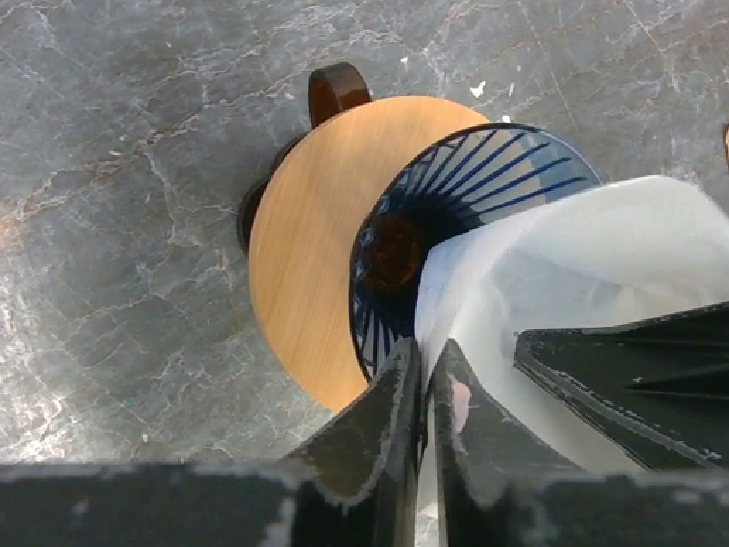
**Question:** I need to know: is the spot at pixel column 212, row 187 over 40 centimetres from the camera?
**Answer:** no

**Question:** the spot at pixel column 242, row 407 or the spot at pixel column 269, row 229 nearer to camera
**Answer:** the spot at pixel column 269, row 229

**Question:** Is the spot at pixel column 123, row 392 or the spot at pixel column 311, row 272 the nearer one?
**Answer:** the spot at pixel column 311, row 272

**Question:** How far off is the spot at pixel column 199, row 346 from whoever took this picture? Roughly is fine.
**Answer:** roughly 29 centimetres

